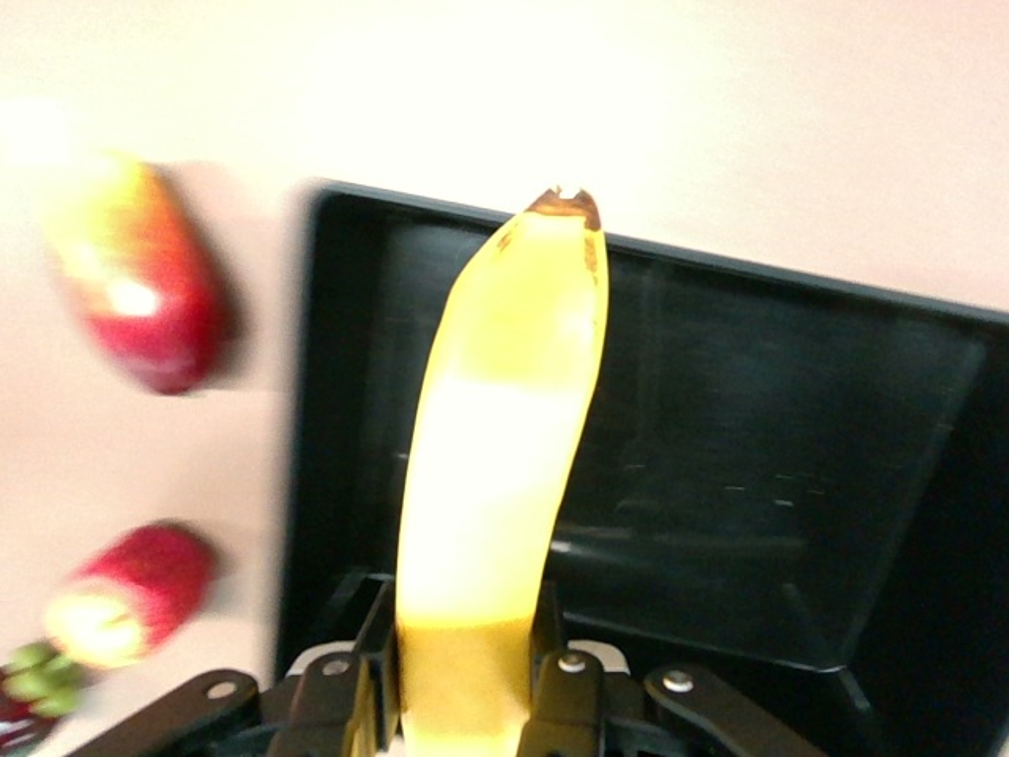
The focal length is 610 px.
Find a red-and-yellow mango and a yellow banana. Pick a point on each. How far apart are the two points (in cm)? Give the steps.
Red-and-yellow mango: at (142, 286), depth ≈ 28.6 cm
Yellow banana: at (505, 440), depth ≈ 11.9 cm
Difference in the image plane ≈ 18.1 cm
Depth difference = 28.6 - 11.9 = 16.7 cm
Distance = sqrt(difference in the image plane^2 + depth difference^2) = sqrt(18.1^2 + 16.7^2) = 24.6 cm
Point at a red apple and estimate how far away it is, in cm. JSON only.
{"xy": [133, 585], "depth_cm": 33.2}
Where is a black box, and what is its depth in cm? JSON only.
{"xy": [757, 475], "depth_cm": 33.6}
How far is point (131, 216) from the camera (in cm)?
28.7
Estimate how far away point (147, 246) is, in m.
0.287
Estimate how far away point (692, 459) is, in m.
0.337
